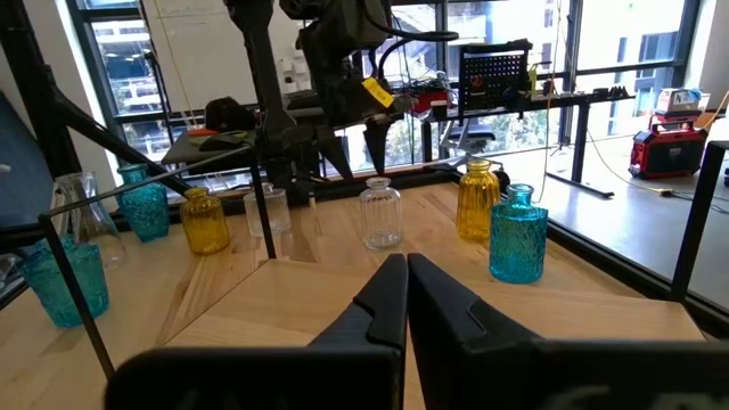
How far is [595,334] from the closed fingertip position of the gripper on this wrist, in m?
0.251

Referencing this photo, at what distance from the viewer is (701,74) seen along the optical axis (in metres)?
3.647

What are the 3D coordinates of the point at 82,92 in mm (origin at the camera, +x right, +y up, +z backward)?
(-2122, 831, -2693)

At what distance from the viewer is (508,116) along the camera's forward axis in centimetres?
347.6

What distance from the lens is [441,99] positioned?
100.07 inches

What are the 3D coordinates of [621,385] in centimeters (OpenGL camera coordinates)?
(2.4, -1.8, -3.6)

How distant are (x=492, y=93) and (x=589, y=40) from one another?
7.368 ft

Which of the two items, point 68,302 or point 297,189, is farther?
point 297,189

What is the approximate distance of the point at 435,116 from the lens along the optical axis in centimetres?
253.2

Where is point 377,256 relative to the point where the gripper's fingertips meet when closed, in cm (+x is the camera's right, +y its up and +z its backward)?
(-0.2, -5.3, -41.4)

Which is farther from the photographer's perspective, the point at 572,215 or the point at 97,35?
the point at 97,35

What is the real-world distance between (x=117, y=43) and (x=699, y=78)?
535.2 cm

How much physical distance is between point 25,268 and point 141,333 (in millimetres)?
146

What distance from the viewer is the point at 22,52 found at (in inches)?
22.81

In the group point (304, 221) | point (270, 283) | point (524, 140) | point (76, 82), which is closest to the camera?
point (270, 283)

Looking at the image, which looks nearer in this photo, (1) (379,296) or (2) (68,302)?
(1) (379,296)

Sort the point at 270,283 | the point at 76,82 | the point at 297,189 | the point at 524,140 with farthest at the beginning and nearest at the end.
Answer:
the point at 524,140 > the point at 76,82 > the point at 297,189 > the point at 270,283

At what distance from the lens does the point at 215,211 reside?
575 mm

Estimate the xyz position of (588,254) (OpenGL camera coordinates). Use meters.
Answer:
(0.272, -0.061, -0.464)

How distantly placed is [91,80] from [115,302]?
128.37 inches

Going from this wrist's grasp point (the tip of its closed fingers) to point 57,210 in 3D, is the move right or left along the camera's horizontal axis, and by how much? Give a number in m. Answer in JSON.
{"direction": "left", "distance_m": 0.209}

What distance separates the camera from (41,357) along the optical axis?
375 millimetres

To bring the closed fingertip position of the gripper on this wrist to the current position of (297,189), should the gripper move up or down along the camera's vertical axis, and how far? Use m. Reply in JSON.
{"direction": "up", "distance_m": 0.052}

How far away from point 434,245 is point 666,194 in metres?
3.335

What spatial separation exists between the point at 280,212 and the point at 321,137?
214mm

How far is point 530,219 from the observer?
41.4 cm

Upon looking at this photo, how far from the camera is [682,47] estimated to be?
3.809m
